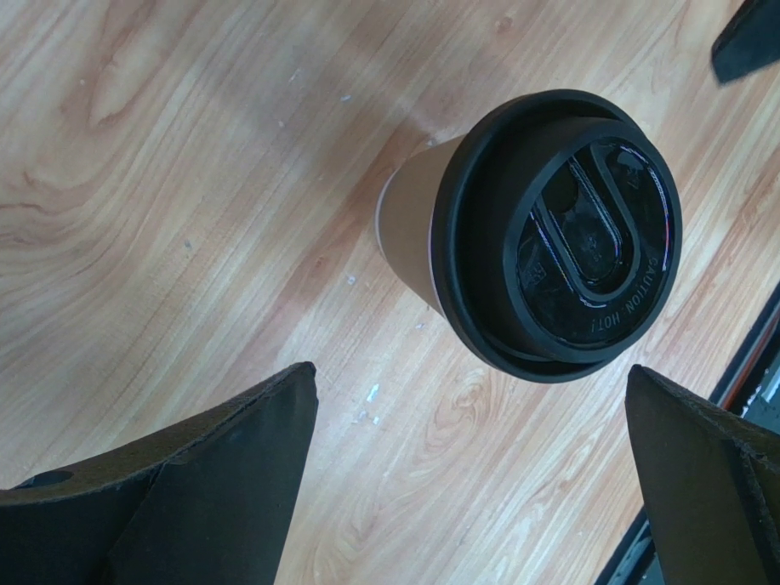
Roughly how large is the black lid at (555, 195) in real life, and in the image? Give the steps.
Actual size ≈ 8.6 cm
Opposite edges: (555, 91), (555, 380)
Size in pixels = 380 - 91 = 289 px
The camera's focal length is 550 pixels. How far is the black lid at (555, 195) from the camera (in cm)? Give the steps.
Depth = focal length · actual size / size in pixels = 550 · 8.6 / 289 = 16.4 cm
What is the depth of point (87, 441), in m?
0.21
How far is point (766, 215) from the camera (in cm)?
36.1
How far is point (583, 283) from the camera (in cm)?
16.0
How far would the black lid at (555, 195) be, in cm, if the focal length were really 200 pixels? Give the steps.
Depth = focal length · actual size / size in pixels = 200 · 8.6 / 289 = 6.0 cm
